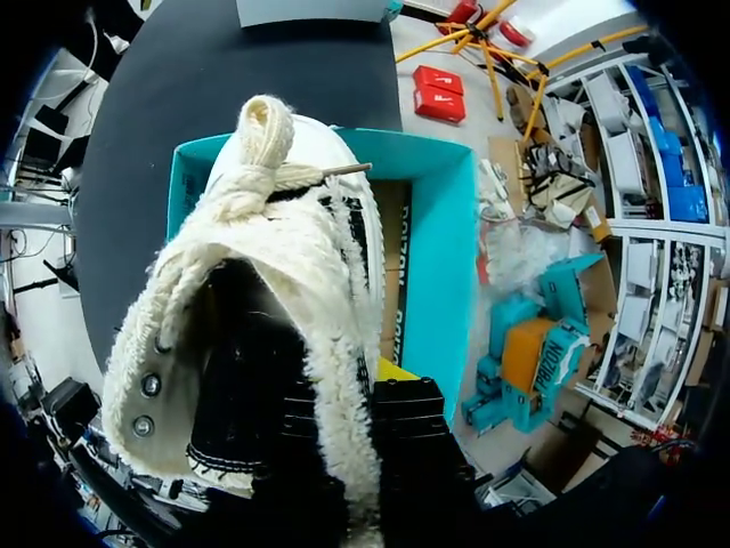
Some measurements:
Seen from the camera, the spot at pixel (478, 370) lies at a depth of 136 centimeters.
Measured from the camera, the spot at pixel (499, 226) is 117 centimeters away.
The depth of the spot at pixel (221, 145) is 16 centimeters.
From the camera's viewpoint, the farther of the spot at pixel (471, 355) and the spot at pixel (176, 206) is the spot at pixel (471, 355).
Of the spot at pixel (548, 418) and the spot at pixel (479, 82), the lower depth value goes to the spot at pixel (548, 418).
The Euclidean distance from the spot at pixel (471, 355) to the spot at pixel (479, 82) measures 189 centimeters.
